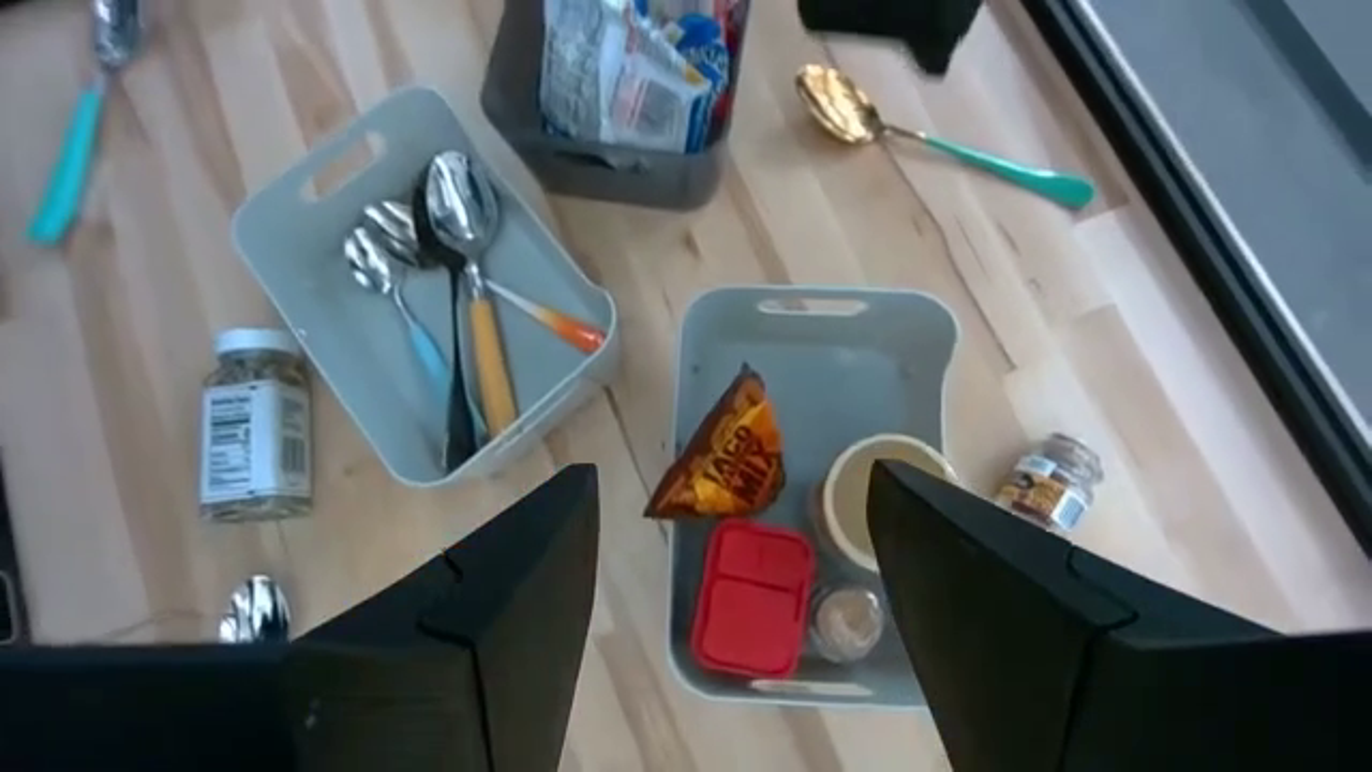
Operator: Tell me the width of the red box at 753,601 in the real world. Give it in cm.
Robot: About 5.0 cm across.
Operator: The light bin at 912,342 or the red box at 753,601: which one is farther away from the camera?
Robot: That would be the light bin.
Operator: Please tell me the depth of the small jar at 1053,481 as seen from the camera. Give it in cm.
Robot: Roughly 36.3 cm from the viewpoint.
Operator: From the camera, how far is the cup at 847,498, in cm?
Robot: Estimated at 29.4 cm.
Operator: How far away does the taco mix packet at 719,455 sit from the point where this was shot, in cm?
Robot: 33.3 cm or so.
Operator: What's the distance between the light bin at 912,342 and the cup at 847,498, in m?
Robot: Approximately 0.126 m.
